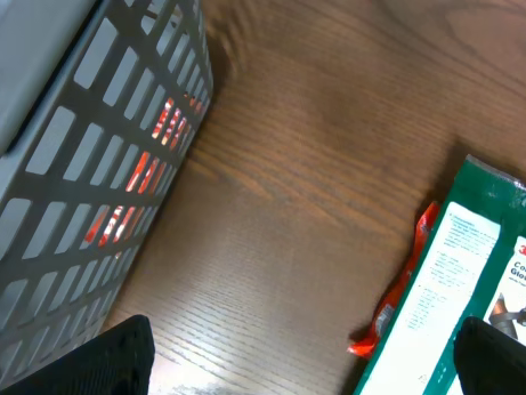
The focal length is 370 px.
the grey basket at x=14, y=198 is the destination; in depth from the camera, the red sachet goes closer
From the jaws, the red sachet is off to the right as seen in the photo.
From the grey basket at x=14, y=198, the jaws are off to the right as seen in the photo.
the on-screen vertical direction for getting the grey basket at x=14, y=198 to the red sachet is down
